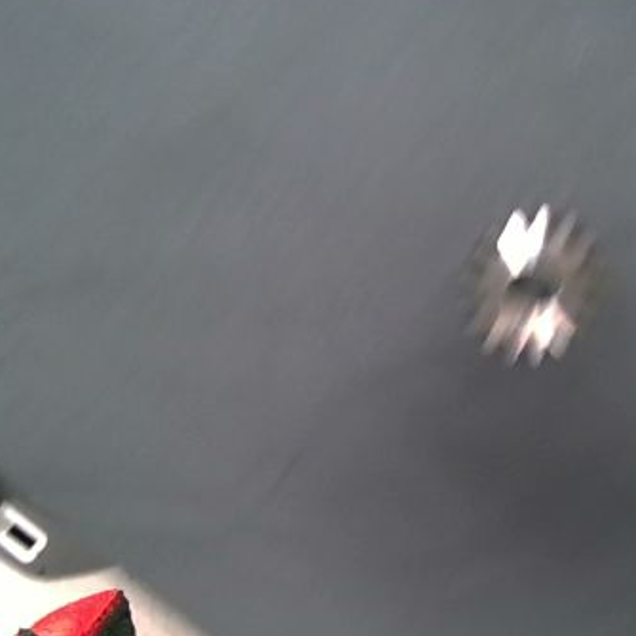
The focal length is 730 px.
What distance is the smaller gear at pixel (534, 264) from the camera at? 22.7 centimetres.
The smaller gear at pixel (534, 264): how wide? 3.8 centimetres.
